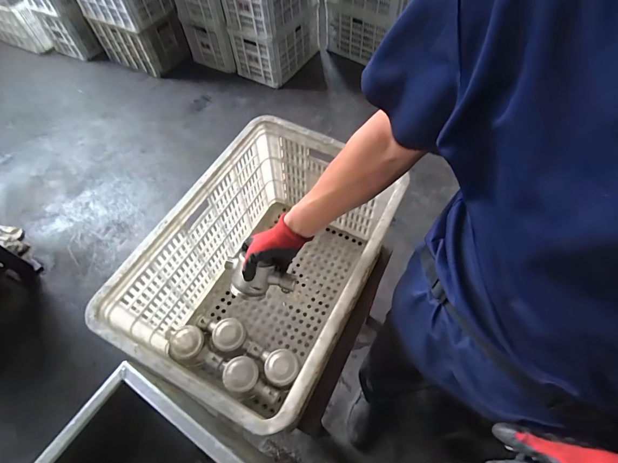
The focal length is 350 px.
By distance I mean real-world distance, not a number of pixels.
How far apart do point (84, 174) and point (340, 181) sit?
6.528 feet

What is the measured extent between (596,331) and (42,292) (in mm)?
2086

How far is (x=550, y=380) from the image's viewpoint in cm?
35.0

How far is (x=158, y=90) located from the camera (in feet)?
7.755

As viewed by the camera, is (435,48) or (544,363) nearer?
(435,48)

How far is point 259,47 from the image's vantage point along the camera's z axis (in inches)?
87.08

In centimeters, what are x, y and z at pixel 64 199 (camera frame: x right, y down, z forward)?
(-132.4, -17.1, 188.1)

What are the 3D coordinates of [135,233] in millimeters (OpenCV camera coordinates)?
(-890, 12, 1783)

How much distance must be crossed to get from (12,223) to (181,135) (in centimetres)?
99.2

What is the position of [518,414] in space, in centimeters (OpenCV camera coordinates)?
(24.3, 21.2, 40.4)

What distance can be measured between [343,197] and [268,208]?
56.6cm

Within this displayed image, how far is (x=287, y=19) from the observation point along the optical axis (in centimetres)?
226.7

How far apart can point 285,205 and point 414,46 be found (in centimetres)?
76.3

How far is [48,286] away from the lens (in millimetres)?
1675

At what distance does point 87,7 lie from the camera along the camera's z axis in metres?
1.995

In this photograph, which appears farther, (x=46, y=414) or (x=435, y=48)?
(x=46, y=414)

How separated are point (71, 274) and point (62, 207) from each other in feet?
1.379

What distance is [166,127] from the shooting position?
2.151 m

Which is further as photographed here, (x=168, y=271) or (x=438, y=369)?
(x=168, y=271)

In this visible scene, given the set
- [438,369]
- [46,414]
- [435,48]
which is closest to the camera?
[435,48]

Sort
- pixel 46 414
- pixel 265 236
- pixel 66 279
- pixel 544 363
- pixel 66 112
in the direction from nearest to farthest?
pixel 544 363 < pixel 265 236 < pixel 46 414 < pixel 66 279 < pixel 66 112

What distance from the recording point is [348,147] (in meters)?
0.479

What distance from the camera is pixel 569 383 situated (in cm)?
33.4
